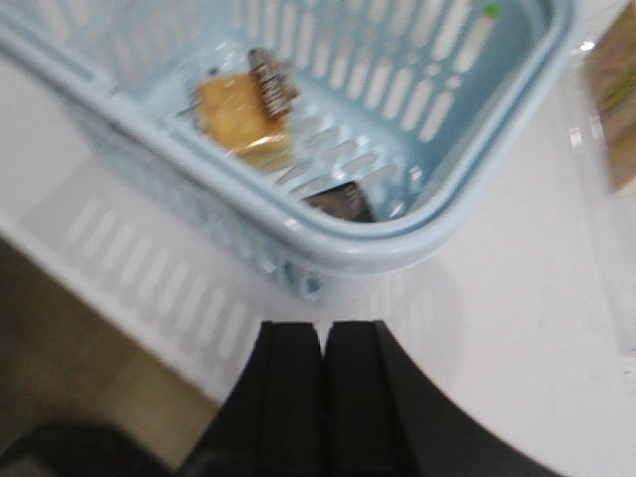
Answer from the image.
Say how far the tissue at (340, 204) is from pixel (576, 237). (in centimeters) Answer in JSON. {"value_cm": 21.1}
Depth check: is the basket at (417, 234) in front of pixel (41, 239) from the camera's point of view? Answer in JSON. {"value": true}
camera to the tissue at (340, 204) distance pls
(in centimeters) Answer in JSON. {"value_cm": 38.6}
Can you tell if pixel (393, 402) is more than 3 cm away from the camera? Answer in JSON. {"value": true}
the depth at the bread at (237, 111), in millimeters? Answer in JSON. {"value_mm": 388}
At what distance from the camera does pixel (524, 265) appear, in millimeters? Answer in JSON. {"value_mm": 410}
